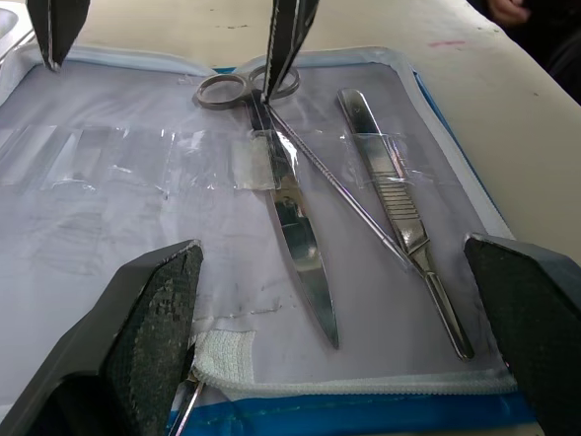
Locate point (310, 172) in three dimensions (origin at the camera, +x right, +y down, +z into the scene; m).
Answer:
(0.007, -0.015, 0.128)

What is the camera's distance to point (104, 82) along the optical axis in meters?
0.168

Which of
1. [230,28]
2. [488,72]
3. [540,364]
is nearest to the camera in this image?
[540,364]

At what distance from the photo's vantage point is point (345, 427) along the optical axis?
7.5cm

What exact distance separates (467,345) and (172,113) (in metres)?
0.129

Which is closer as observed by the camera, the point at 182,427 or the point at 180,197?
the point at 182,427

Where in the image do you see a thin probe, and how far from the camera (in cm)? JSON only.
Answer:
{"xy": [341, 193], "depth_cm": 12.1}

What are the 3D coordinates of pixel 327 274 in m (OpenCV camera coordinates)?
(0.010, 0.015, 0.101)

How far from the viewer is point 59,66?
128mm

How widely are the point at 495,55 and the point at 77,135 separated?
194 mm

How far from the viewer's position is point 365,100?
0.150 metres

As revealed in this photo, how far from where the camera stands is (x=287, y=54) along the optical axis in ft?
0.422

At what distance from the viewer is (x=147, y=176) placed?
0.411 feet

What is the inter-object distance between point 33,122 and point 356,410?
150 millimetres

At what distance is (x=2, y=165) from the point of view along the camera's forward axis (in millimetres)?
127

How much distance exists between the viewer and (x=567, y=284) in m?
0.065

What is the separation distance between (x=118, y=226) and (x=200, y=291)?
3.4 centimetres

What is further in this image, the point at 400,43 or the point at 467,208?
the point at 400,43
